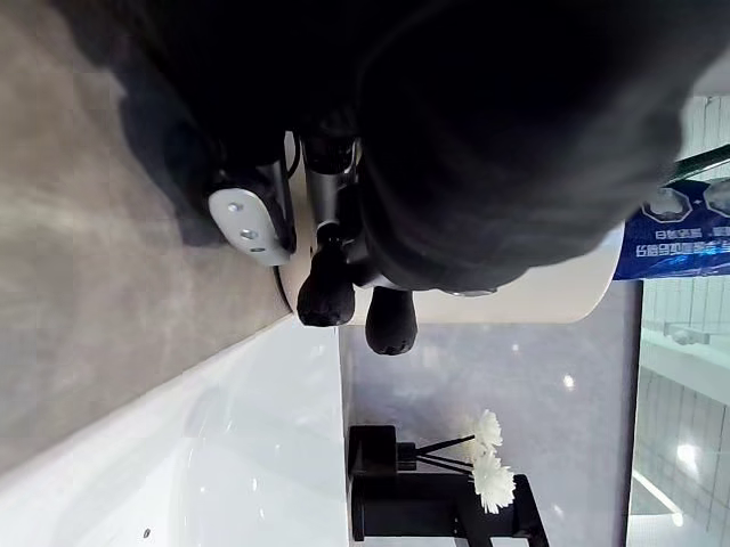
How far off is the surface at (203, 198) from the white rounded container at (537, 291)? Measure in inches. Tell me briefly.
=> approx 5.5 in
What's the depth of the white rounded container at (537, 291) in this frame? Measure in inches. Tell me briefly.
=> Estimated at 6.2 in.
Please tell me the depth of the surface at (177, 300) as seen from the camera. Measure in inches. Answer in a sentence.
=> That's 4.2 in.
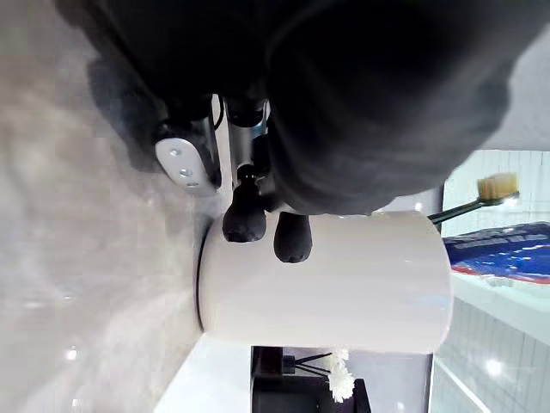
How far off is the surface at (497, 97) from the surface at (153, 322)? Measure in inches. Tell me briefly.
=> approx 4.3 in
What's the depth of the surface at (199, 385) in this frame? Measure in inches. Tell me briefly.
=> Estimated at 6.8 in.
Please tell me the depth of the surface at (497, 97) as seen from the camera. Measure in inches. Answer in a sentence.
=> That's 2.0 in.
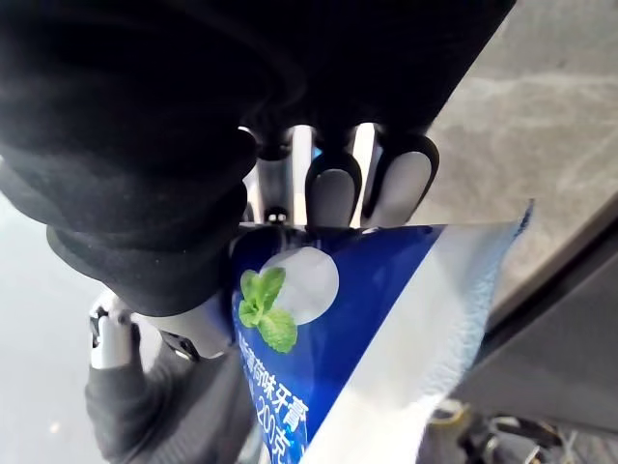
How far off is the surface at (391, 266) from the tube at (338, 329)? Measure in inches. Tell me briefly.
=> approx 0.7 in
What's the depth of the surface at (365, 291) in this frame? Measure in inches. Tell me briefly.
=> Estimated at 2.7 in.
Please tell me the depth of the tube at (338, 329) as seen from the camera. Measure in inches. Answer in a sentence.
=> That's 2.6 in.
